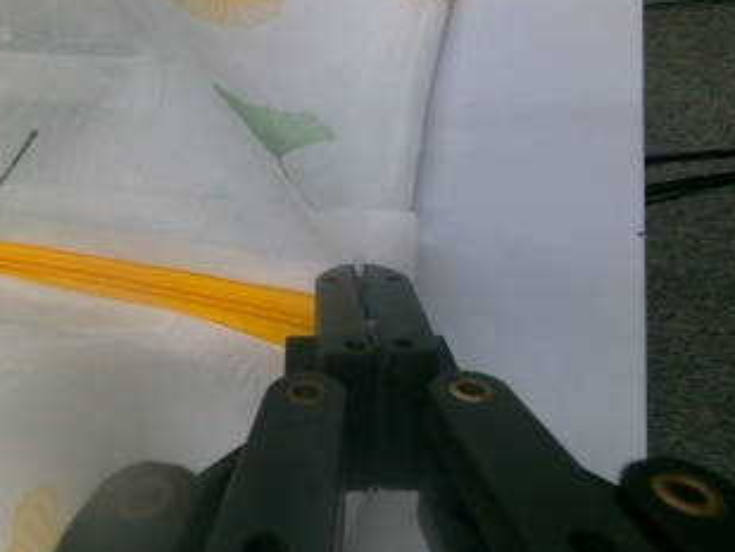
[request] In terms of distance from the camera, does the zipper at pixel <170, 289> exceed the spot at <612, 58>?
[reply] no
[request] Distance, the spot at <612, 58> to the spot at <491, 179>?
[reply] 67 millimetres
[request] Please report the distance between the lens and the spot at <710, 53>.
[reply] 1103 millimetres
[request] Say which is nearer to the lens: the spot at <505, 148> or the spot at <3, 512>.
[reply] the spot at <3, 512>
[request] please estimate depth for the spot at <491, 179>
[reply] 184 millimetres
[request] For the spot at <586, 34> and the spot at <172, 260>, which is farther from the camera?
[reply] the spot at <586, 34>
